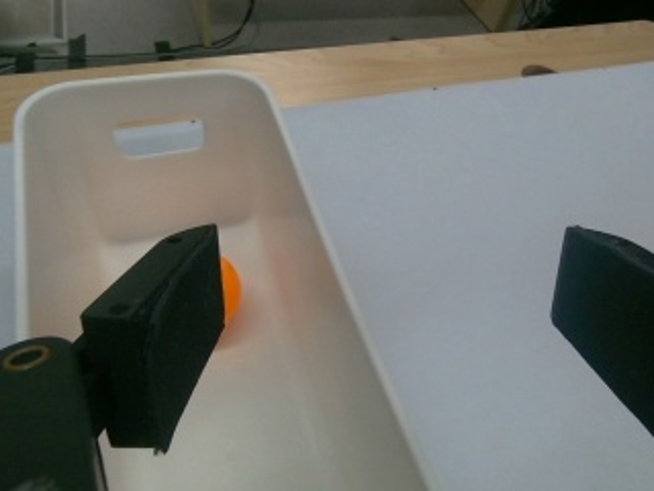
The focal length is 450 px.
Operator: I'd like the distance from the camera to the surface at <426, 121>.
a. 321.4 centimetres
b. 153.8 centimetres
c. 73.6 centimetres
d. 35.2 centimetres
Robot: d
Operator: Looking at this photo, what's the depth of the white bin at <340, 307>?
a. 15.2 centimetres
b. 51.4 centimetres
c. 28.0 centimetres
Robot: a
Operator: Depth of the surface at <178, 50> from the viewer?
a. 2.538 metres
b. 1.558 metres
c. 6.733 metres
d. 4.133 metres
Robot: b
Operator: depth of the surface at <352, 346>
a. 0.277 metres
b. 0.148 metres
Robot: b
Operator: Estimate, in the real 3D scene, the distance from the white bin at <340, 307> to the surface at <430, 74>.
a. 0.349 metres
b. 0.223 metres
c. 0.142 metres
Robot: a
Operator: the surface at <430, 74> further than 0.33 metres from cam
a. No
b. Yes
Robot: b
